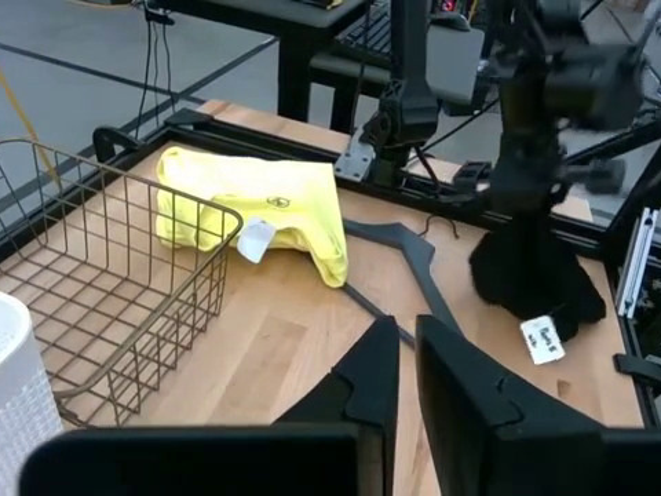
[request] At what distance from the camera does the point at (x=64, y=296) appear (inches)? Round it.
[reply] That's 19in.
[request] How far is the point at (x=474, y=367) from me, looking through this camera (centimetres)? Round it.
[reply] I'd say 7cm.
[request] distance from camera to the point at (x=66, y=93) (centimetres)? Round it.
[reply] Around 287cm.
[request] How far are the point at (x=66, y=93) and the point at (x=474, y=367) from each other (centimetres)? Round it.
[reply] Best guess: 339cm.
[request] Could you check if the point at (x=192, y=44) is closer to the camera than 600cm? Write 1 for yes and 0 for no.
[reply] 1
